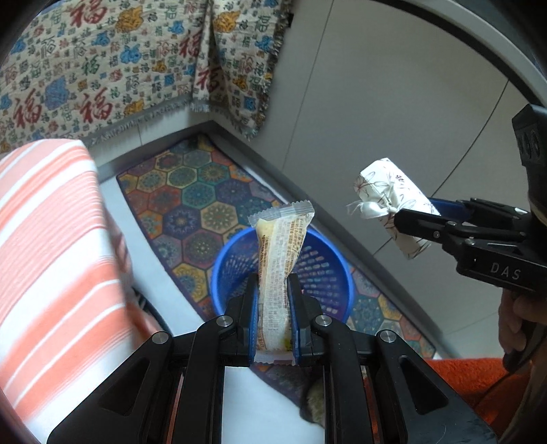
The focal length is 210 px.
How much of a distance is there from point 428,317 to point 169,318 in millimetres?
805

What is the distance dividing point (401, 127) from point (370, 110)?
0.272 feet

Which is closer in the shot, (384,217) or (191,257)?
(384,217)

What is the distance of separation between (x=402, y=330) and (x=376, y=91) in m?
0.734

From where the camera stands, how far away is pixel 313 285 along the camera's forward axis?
493 mm

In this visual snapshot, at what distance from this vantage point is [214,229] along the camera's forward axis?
671mm

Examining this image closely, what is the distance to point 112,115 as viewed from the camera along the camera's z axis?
0.494 m

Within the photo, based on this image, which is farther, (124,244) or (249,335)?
(124,244)

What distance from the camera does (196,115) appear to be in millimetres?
791

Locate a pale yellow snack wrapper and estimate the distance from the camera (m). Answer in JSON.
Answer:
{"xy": [282, 239], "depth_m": 0.121}

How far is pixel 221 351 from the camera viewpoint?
2.44 inches

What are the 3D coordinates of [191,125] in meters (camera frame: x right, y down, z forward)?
(-0.359, -0.448, 0.820)

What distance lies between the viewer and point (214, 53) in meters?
0.522

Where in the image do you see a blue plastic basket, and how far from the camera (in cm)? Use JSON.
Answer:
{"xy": [325, 273], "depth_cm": 44.2}

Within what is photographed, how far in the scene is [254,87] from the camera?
545 mm

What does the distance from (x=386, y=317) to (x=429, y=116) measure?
613 millimetres

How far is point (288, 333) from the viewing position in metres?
0.088

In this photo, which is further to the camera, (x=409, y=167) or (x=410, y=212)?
(x=409, y=167)

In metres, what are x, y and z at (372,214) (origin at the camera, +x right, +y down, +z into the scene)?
(0.078, -0.009, 0.150)

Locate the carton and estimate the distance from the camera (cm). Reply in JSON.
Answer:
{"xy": [386, 191], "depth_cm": 14.5}
